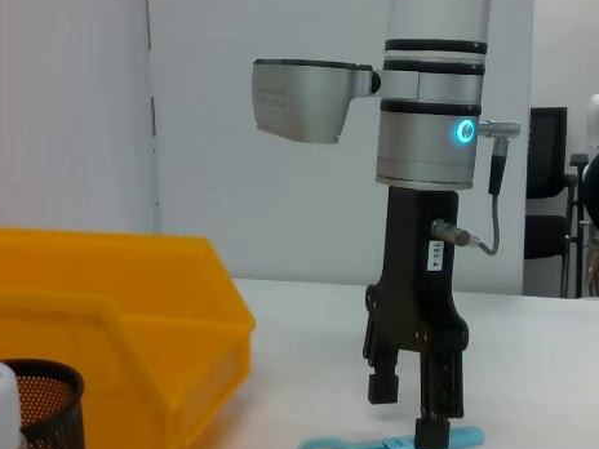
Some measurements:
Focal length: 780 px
does the camera sit more than 37 inches from the spot at pixel (411, 408)
[1] No
[2] Yes
[1] No
Tell me how far into the scene the spot at pixel (585, 8) sits, measured from the camera.
[1] 97.1 inches
[2] 21.3 inches
[3] 45.5 inches
[1] 97.1 inches
Please tell me whether the spot at pixel (39, 267) or the spot at pixel (106, 8) is farther from the camera.
[1] the spot at pixel (106, 8)
[2] the spot at pixel (39, 267)
[1] the spot at pixel (106, 8)
More than 50 inches between the camera and the spot at pixel (567, 270)?
[1] Yes
[2] No
[1] Yes
How far does the camera sit from the spot at pixel (217, 426)?
[1] 12.1 inches
[2] 21.1 inches
[2] 21.1 inches
Judging from the image, how far is the spot at pixel (571, 203) from the spot at pixel (585, 8)?
[1] 16.4 inches
[2] 53.4 inches
[3] 36.0 inches
[4] 24.3 inches
[4] 24.3 inches
I need the actual distance from the spot at pixel (411, 408) to the spot at pixel (106, 8), not the on-screen one.
[1] 27.2 inches
[2] 13.5 inches
[3] 19.1 inches
[4] 9.5 inches
[3] 19.1 inches
If I'm looking through this camera, how far away is the spot at pixel (571, 203)?
[1] 182.7 inches
[2] 102.1 inches
[2] 102.1 inches
